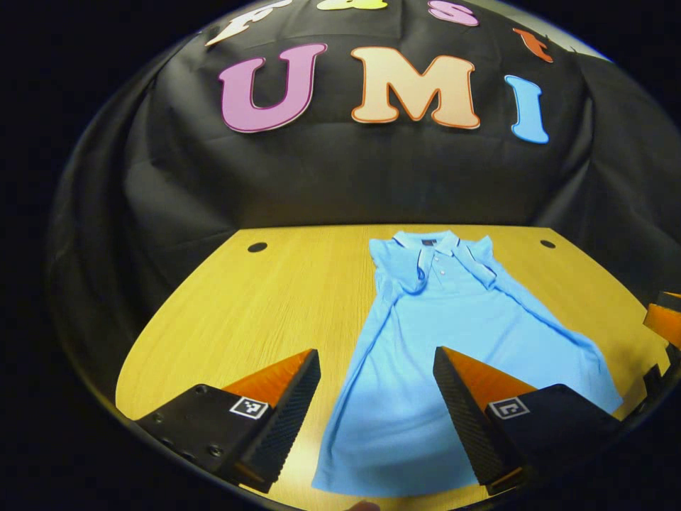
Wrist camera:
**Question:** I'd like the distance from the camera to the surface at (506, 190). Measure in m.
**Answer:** About 0.515 metres

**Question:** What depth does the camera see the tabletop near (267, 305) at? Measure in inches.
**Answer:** About 14.3 inches

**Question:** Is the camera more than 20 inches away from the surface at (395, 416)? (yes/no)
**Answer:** No

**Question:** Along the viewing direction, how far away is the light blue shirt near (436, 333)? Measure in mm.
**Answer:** About 273 millimetres

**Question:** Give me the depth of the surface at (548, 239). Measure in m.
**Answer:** About 0.479 metres

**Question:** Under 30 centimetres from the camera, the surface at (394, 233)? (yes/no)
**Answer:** No

